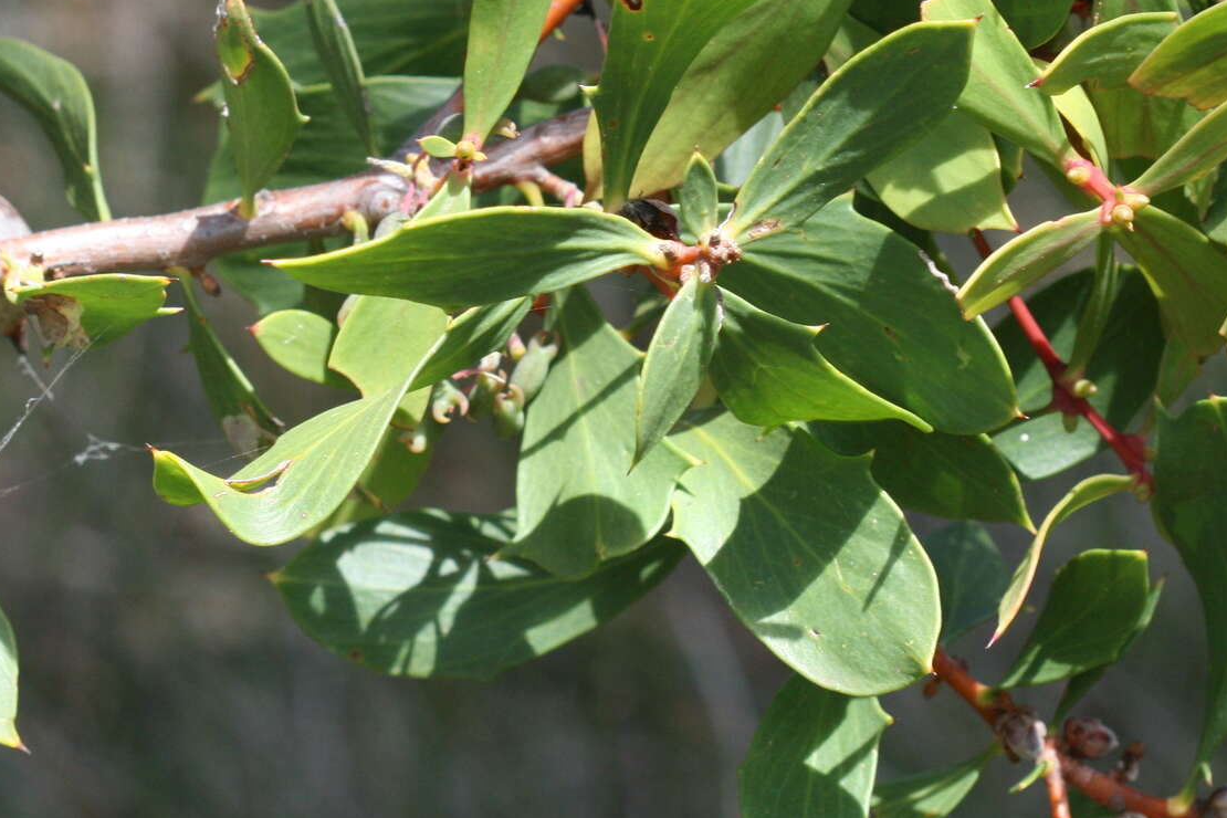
A gripper closing on the green leaf at pixel (450, 593) needs an opening of about 2.0 cm.
The camera depth at the leaf with pointed tip at pixel (483, 258) is 18.5 cm.
